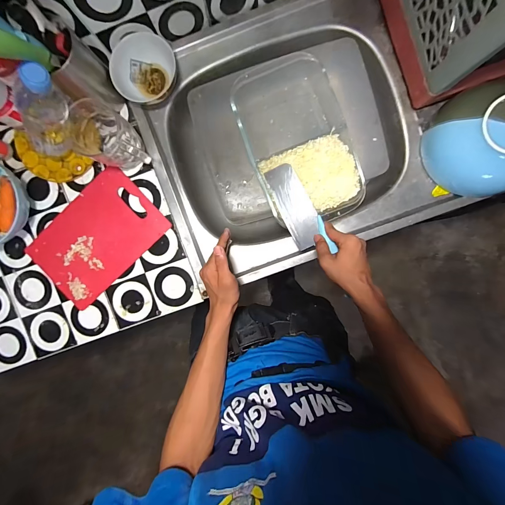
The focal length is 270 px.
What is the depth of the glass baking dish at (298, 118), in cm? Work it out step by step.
Edges: (277, 57), (332, 218)
True size ≈ 30.9 cm
Apparent size = sqrt((332 - 277)^2 + (218 - 57)^2) = 170 px
Depth = focal length * true size / apparent size = 270 * 30.9 / 170 = 49.1 cm
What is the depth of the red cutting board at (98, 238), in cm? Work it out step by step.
Edges: (51, 280), (142, 193)
True size ≈ 26.3 cm
Apparent size = sqrt((142 - 51)^2 + (280 - 193)^2) = 126 px
Depth = focal length * true size / apparent size = 270 * 26.3 / 126 = 56.4 cm
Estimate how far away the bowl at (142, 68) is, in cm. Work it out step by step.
Edges: (142, 31), (142, 104)
True size ≈ 13.5 cm
Apparent size = 104 - 31 = 73 px
Depth = focal length * true size / apparent size = 270 * 13.5 / 73 = 49.9 cm
